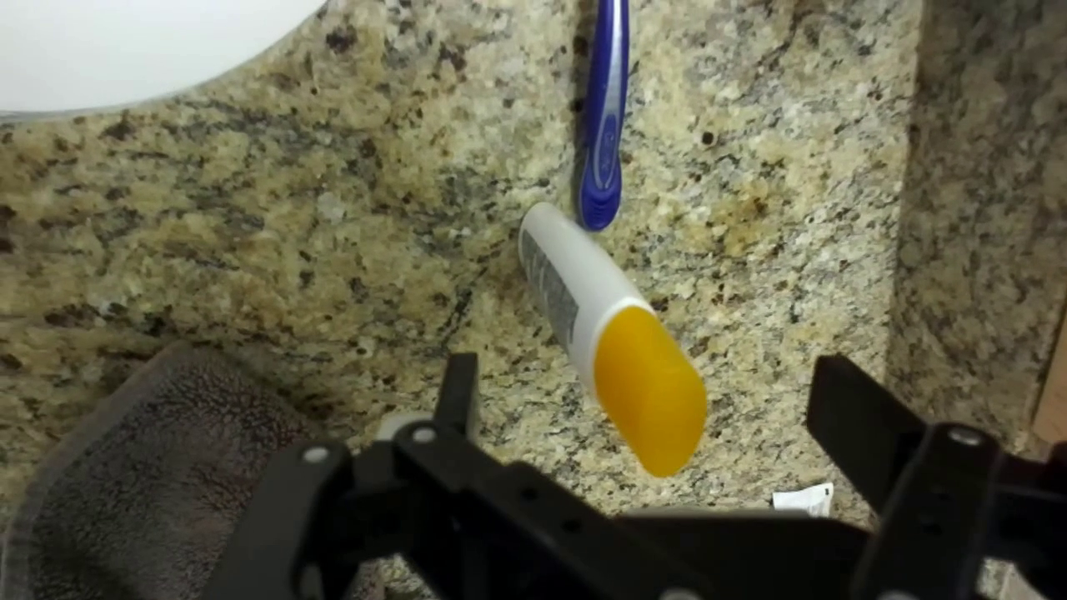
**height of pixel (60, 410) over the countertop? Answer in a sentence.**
Its height is 0.0 centimeters.

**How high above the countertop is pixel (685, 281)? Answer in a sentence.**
It's 0.0 centimeters up.

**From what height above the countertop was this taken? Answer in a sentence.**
It's 21.7 centimeters up.

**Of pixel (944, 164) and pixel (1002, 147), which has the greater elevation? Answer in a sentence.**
Pixel (1002, 147) is higher.

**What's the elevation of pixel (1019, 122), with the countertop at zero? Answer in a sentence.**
It's 4.4 centimeters up.

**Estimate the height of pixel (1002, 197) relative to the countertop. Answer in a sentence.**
Its height is 4.4 centimeters.

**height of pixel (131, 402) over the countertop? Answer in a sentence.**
Its height is 2.9 centimeters.

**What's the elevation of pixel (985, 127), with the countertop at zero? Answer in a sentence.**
It's 3.2 centimeters up.

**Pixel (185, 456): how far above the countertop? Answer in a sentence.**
Its height is 2.6 centimeters.

